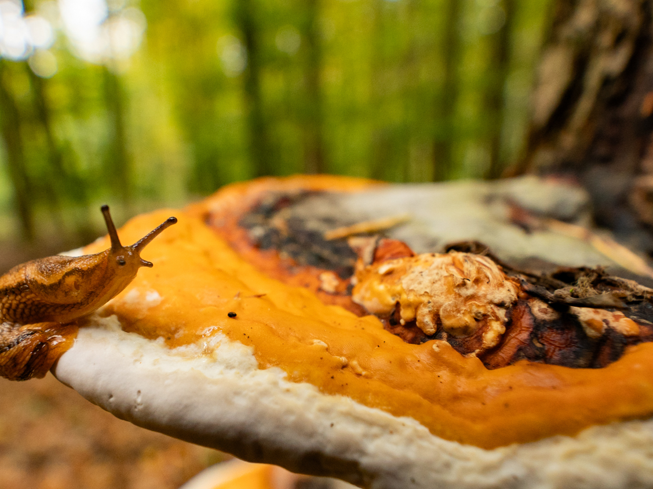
Input: What length does the crusty fungus lump at pixel 438,293 have?
1: 27 millimeters
2: 38 millimeters
Output: 1
Input: In this picture, how far from the camera is the crusty fungus lump at pixel 438,293?
1: 230 millimeters
2: 50 millimeters
3: 83 millimeters
4: 138 millimeters
Output: 3
